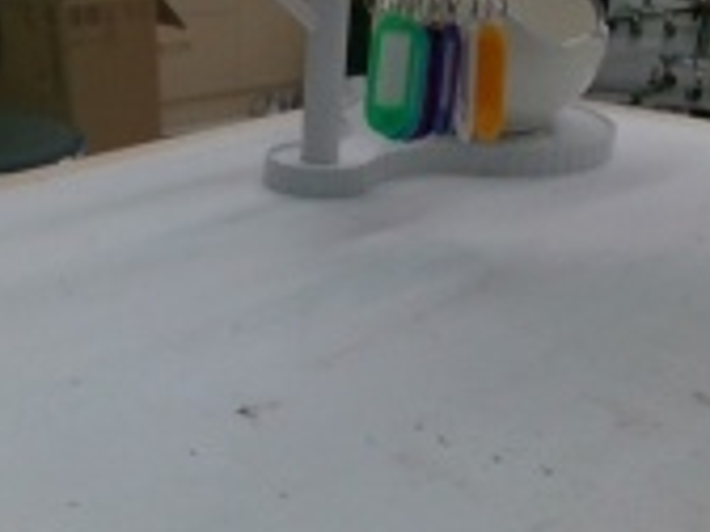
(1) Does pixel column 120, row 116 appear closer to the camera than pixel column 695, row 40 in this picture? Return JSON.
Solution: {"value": true}
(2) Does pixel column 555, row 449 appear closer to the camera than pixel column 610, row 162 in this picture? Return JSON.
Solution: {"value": true}
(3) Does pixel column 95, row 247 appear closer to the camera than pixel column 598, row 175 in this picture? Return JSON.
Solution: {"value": true}
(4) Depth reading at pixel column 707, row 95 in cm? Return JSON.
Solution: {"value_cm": 395.7}
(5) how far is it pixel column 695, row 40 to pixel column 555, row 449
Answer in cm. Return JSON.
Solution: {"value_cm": 424.9}
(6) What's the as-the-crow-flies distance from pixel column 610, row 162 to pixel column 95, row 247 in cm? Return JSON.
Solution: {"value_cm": 31.6}
